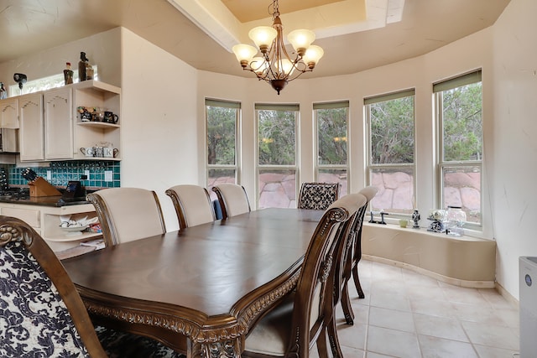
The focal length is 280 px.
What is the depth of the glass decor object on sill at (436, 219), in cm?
325.9
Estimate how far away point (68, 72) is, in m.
3.010
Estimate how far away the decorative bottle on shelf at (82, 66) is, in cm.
288.9
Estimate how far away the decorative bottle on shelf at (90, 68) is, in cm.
291.0
